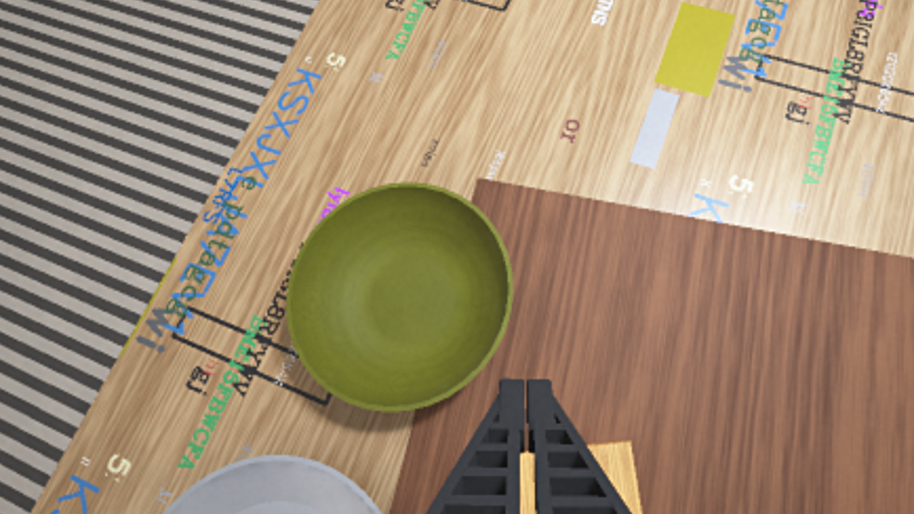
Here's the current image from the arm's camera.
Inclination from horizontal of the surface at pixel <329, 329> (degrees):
46°
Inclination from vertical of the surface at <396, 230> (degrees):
52°
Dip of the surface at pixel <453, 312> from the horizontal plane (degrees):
3°
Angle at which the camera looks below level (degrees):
73°
